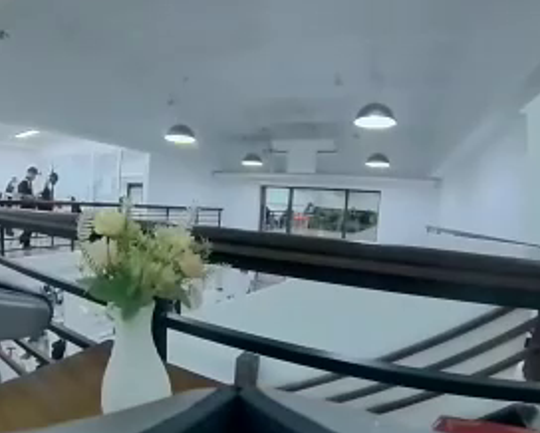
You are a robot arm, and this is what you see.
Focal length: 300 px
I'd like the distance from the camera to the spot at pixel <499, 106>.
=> 2.6 m
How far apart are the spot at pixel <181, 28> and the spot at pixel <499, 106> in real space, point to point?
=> 3.7 m
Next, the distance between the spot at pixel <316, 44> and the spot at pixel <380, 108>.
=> 1.1 m
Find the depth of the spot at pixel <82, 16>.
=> 2.9 m
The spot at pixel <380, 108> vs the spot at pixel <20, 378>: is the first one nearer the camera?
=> No
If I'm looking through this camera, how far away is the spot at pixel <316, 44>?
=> 3.6 m
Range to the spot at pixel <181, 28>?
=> 3.4 m
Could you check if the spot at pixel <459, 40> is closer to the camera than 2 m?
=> No
